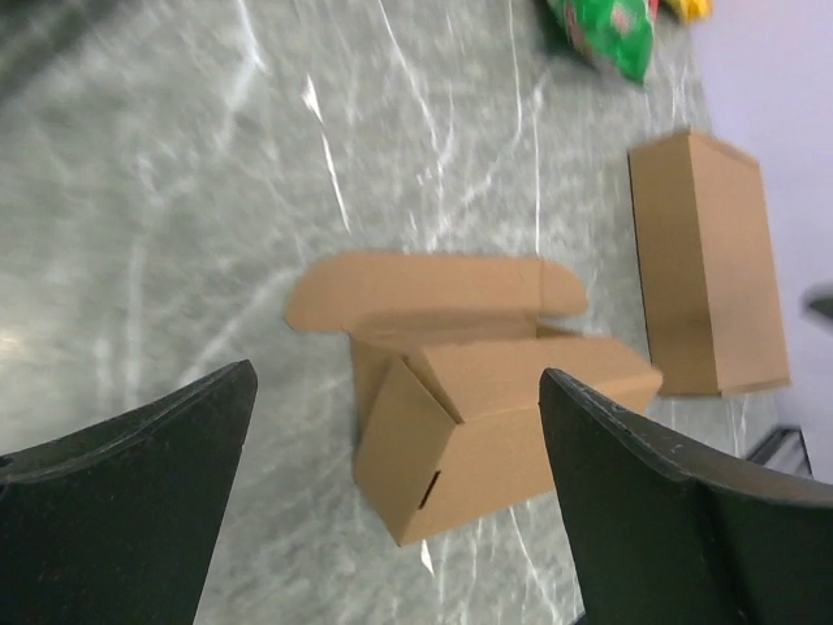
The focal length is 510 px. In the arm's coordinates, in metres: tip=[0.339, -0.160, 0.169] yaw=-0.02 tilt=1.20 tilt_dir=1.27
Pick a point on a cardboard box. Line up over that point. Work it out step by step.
Cardboard box: pixel (707, 266)
Where the gripper would land: (235, 399)
Offset right in the image ≈ 0.406 m
Offset up in the image ≈ 0.142 m
Image right, in the arm's axes = (cos(yaw), sin(yaw)) = (cos(-0.02), sin(-0.02)) = (1.000, -0.020)
Image up, in the arm's axes = (-sin(yaw), cos(yaw)) = (0.020, 1.000)
Move = offset right × image right + offset up × image up = 0.406 × (1.000, -0.020) + 0.142 × (0.020, 1.000) = (0.409, 0.134) m
Goal = tip + move = (0.339, -0.160) + (0.409, 0.134) = (0.748, -0.026) m
Distance to move = √(0.409² + 0.134²) = 0.430 m
Lined up before the move (within 0.02 m)? 0.430 ≥ 0.02, so no
